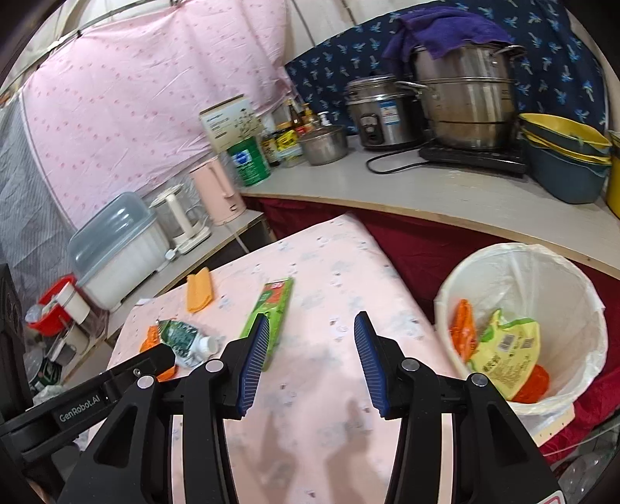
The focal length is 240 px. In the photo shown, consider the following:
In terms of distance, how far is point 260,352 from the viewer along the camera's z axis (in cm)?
10.0

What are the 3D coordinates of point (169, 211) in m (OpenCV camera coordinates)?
(-0.517, -0.180, 0.754)

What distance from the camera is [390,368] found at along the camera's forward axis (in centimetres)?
7.6

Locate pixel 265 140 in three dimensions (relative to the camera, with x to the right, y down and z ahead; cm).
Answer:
(-21.4, -55.7, 100.7)

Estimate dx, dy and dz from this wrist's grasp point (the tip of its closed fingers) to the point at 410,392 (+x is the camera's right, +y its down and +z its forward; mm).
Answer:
(31, 7, -64)

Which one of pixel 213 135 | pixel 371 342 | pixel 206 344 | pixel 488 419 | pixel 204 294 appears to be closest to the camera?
pixel 488 419

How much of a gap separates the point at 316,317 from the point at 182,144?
965 millimetres

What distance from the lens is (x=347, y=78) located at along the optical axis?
0.853m

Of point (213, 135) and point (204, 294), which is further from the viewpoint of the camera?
point (213, 135)

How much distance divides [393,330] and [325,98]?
1.197 m

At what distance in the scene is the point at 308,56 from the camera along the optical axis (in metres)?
0.853

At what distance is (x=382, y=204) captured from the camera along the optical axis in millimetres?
446

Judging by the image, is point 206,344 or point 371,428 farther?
point 206,344

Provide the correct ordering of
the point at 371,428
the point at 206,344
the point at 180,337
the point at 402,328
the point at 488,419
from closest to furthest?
the point at 488,419 → the point at 371,428 → the point at 402,328 → the point at 206,344 → the point at 180,337

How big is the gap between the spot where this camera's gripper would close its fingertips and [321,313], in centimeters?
20.2

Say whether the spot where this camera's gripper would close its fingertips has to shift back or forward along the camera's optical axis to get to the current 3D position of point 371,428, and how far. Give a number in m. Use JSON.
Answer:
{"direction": "forward", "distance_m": 0.055}

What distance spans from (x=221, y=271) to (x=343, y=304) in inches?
12.64

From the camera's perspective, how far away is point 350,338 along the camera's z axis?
0.279 meters

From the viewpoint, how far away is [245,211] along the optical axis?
0.885 meters

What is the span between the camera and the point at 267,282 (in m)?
0.430

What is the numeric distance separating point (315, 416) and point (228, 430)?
0.111m

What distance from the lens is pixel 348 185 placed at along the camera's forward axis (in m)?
0.577

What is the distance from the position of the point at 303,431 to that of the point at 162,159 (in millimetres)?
1052

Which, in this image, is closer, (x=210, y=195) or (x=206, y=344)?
(x=206, y=344)

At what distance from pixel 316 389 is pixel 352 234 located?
29.5cm

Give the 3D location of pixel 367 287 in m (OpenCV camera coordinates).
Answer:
(0.079, 0.038, 0.331)

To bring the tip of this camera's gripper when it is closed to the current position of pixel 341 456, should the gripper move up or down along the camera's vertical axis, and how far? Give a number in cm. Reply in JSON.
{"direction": "down", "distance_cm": 14.8}
